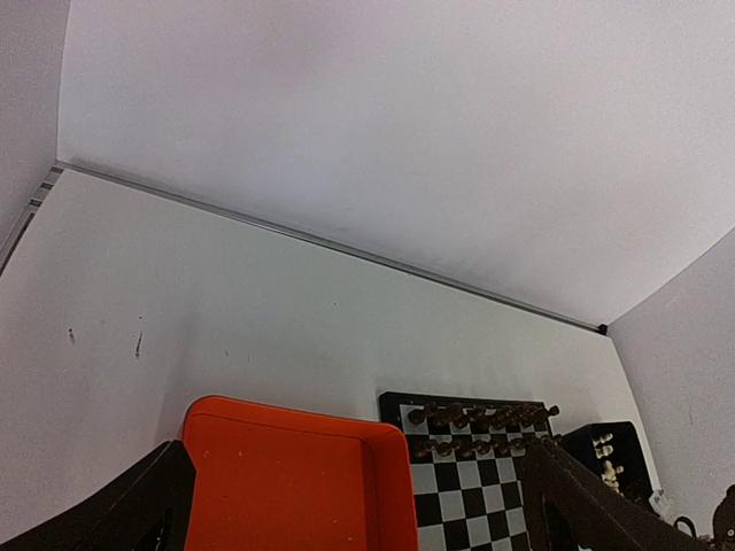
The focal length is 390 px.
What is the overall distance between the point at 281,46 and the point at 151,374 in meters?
0.319

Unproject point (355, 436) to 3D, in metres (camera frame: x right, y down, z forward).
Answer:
(-0.001, 0.156, 0.342)

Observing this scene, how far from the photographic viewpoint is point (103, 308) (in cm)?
30.3

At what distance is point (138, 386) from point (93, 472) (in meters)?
0.084

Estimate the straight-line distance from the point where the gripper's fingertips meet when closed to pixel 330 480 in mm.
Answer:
260

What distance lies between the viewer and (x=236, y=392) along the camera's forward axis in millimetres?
326

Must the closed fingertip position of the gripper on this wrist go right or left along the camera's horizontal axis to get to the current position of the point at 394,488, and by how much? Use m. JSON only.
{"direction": "right", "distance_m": 0.034}

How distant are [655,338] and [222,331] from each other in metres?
0.917

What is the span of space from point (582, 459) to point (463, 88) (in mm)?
508

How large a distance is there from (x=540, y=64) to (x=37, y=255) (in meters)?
0.548

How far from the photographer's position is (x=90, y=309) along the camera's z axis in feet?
0.967

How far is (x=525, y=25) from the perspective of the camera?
1.033ft

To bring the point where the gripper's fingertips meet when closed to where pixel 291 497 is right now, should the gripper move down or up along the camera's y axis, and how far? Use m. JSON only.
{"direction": "down", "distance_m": 0.139}

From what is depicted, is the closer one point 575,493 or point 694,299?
point 575,493

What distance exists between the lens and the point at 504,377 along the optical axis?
20.59 inches

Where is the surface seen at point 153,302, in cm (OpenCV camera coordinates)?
(-19.1, 3.1, 33.4)

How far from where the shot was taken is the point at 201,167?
42.0 centimetres

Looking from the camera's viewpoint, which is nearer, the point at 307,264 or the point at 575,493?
the point at 575,493

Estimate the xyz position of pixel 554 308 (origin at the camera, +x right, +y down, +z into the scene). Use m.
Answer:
(0.415, 0.081, 0.747)

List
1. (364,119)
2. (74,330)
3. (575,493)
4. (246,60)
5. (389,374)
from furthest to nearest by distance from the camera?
1. (389,374)
2. (364,119)
3. (246,60)
4. (74,330)
5. (575,493)

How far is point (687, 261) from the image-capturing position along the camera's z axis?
67.3 centimetres

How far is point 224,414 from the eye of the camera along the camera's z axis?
0.292 m

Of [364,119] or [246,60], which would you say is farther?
[364,119]

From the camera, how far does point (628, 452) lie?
1.689ft

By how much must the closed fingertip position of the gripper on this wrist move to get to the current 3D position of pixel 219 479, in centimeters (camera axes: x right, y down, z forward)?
(-10.9, 11.5, 17.5)

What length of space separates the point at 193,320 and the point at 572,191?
1.687 ft

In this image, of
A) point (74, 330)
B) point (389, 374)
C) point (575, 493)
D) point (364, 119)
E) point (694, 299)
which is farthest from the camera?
point (694, 299)
